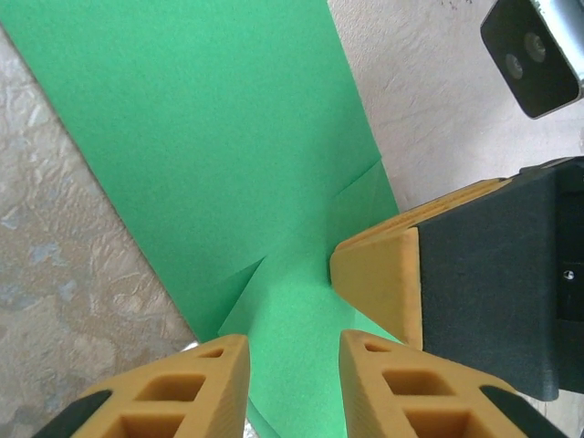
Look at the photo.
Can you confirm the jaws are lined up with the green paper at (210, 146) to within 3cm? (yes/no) No.
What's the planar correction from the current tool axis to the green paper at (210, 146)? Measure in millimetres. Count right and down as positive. [-24, -45]
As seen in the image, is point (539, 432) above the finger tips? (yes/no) No.
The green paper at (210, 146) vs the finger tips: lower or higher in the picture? Higher.
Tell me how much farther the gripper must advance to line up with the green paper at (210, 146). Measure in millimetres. 33
